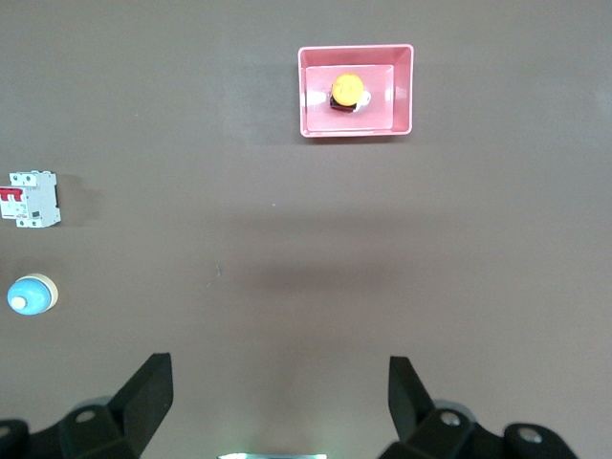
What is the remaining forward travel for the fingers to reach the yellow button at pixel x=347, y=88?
About 0.31 metres
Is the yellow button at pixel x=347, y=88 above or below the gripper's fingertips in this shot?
Above
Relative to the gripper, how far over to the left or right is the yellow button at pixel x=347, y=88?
0.06 metres right
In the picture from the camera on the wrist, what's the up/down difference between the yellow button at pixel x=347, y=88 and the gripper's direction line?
0.20 metres up
